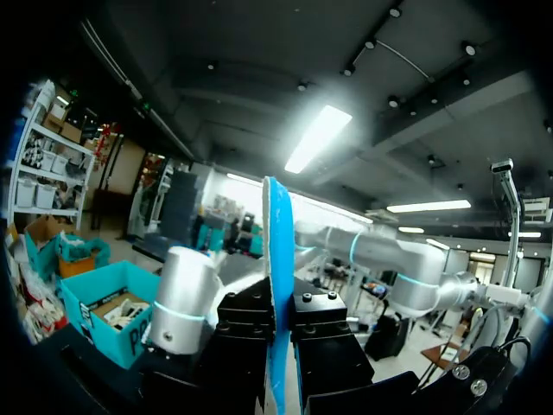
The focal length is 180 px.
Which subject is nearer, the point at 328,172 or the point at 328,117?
the point at 328,117

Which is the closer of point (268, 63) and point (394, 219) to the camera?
point (268, 63)

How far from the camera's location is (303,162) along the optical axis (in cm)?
277.6

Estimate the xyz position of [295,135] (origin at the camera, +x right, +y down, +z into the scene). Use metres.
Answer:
(0.238, -1.370, 3.051)

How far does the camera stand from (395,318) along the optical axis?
1.461m

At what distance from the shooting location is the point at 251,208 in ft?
16.003

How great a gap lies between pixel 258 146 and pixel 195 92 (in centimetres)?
195.0

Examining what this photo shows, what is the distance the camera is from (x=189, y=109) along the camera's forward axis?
2995 mm

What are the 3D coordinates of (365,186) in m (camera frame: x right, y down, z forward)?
(1.986, -0.620, 4.014)

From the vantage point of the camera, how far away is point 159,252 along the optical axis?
132.1 cm

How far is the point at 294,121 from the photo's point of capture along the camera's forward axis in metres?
2.659

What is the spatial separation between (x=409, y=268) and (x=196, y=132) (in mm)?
4423

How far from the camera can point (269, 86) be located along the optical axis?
7.008ft

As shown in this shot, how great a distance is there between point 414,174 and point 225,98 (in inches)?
132.66

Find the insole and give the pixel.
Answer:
(279, 258)

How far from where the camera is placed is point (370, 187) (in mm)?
3966

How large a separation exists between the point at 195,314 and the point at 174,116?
11.747 feet

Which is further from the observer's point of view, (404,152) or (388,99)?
(404,152)
